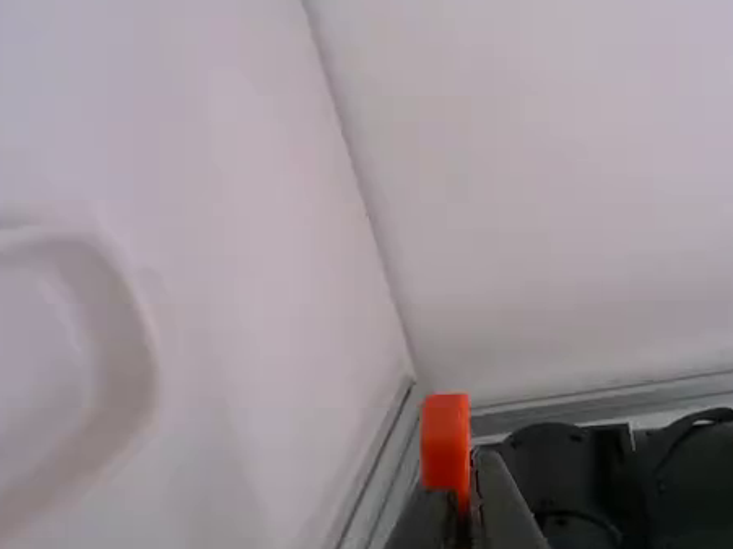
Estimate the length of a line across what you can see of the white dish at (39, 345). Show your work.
Actual span ≈ 15.5 cm
Edges: (40, 228), (40, 520)
Apparent span = 520 − 228 = 292 px
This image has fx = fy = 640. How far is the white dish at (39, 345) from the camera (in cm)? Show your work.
Depth = focal length × actual span / apparent span = 640 × 15.5 / 292 = 34.0 cm
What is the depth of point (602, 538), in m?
0.27
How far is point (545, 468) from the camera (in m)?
0.28
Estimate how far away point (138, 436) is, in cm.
38.3
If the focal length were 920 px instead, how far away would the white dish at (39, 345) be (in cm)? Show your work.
Depth = focal length × actual span / apparent span = 920 × 15.5 / 292 = 48.8 cm
